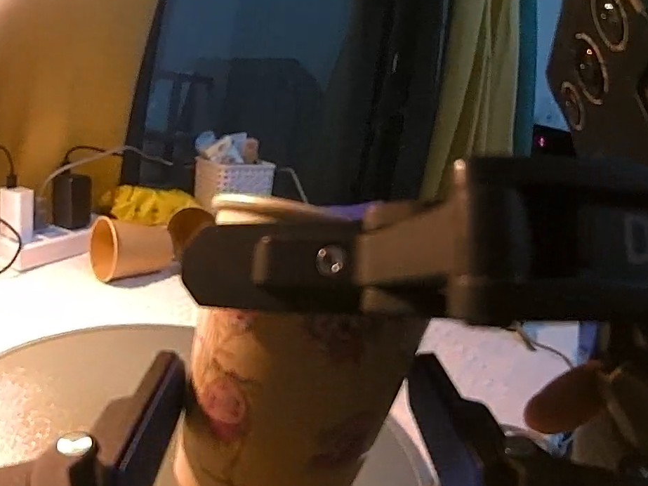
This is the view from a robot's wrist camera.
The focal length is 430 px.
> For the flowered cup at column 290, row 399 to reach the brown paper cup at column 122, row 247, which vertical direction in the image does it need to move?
up
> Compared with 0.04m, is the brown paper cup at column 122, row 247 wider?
yes
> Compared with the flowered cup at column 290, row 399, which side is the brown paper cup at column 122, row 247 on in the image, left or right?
left
